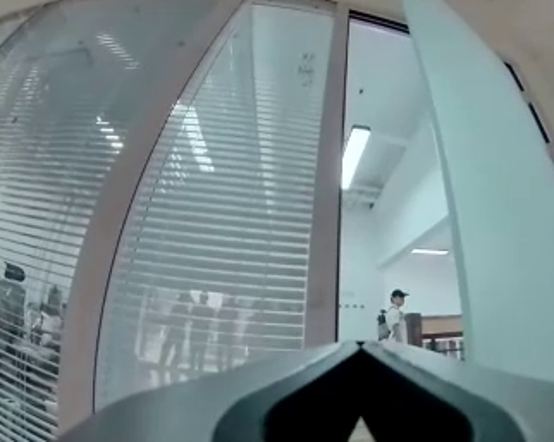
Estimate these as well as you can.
When point (324, 332) and point (212, 171) are compared by camera distance, the farther is point (212, 171).
Point (307, 336) has a depth from the camera of 0.44 metres.
When point (372, 7) and point (331, 198) are compared by camera distance, the farther is point (372, 7).
A string stretched from point (372, 7) to point (324, 332) would measure 1.25 metres.
Point (203, 102) has a depth from the camera of 0.66 metres.
Taking depth into account, point (212, 171) and point (331, 198) are 0.27 metres apart.
The picture puts point (184, 112) at a depth of 0.65 metres.
